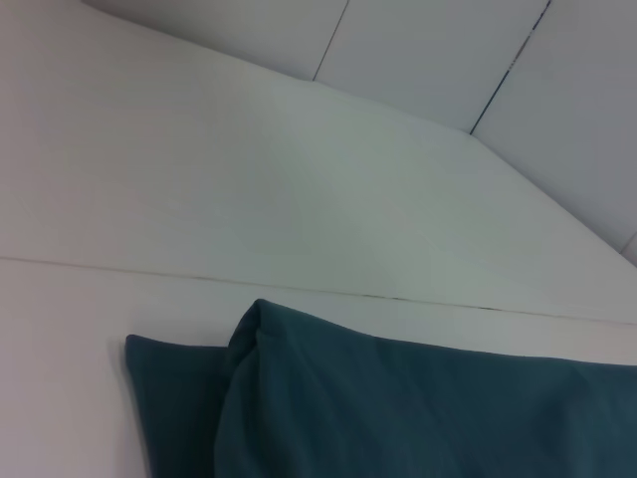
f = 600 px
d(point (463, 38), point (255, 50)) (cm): 40
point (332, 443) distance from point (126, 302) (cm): 15
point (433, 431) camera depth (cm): 37
